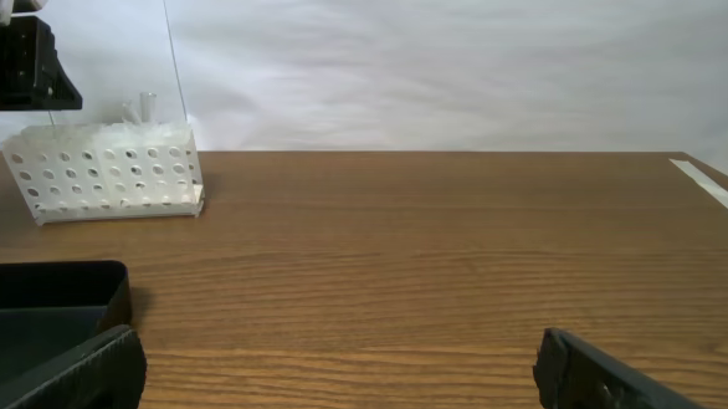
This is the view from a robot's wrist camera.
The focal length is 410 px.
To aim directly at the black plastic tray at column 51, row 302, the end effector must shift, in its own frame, down.
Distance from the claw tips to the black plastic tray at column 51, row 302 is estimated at 34 cm.
